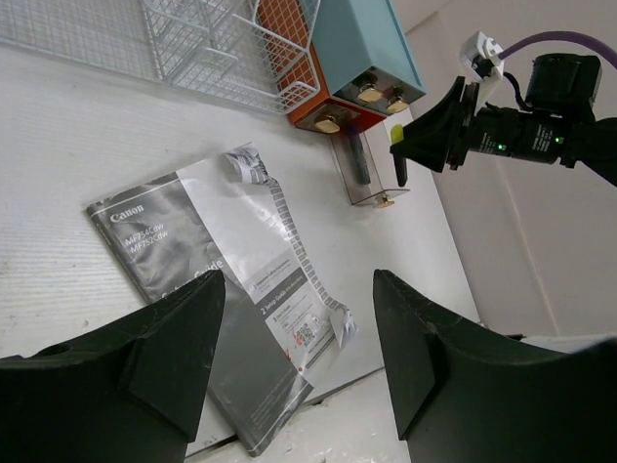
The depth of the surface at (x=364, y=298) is 543mm.
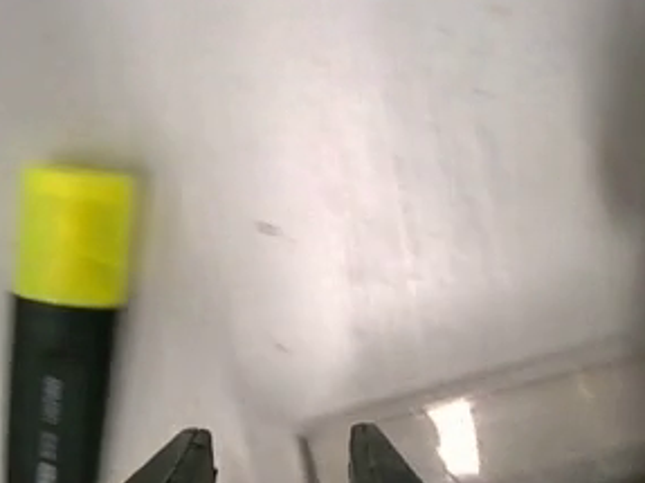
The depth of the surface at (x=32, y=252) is 215mm.
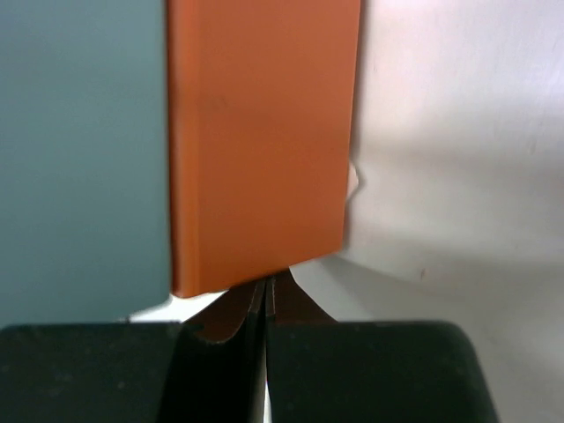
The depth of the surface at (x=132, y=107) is 75mm.
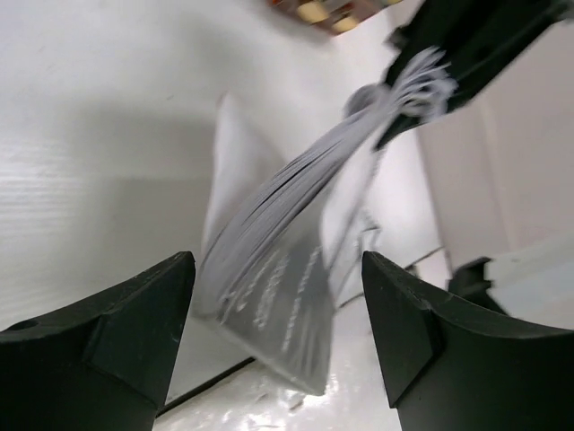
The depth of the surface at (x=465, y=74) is 219mm.
